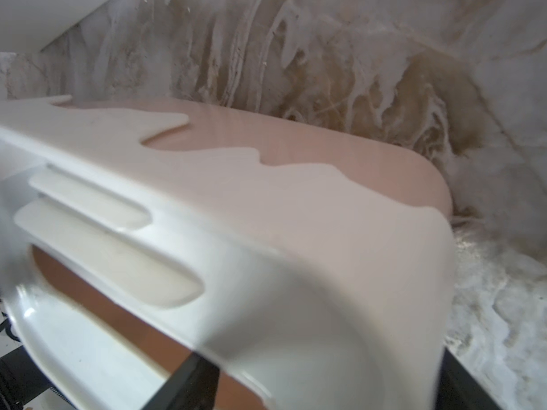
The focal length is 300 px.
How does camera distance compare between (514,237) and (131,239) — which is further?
(514,237)

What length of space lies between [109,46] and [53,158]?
7.32 inches

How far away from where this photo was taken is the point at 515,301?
0.389 feet

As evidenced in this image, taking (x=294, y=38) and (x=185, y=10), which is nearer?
(x=294, y=38)

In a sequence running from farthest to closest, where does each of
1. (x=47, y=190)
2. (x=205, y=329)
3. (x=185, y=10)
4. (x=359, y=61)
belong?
(x=185, y=10) > (x=359, y=61) > (x=47, y=190) > (x=205, y=329)

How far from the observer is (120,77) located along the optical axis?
0.243m

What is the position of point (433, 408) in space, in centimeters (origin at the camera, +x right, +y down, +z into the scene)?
(4.4, 5.2, 7.9)

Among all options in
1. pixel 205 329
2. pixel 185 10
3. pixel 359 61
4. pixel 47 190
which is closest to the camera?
pixel 205 329

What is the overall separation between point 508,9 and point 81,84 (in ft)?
1.010

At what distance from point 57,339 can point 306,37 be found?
0.176 meters

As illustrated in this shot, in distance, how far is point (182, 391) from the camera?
0.080m

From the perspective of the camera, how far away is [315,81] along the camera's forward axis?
0.481 ft

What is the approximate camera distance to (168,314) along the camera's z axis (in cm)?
8.5

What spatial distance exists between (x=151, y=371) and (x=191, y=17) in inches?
6.81

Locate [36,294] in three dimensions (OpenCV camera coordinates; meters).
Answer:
(-0.104, 0.037, 0.156)

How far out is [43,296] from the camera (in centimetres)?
15.2

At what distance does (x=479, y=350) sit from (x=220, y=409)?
0.398 ft

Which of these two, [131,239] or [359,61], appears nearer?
[131,239]

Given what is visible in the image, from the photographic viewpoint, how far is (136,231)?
0.266 feet

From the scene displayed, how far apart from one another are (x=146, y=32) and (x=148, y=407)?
210 mm

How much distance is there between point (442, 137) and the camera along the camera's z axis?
11.8 centimetres

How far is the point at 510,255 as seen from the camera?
11.5 centimetres

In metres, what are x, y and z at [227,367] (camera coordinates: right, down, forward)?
(-0.011, 0.038, 0.081)
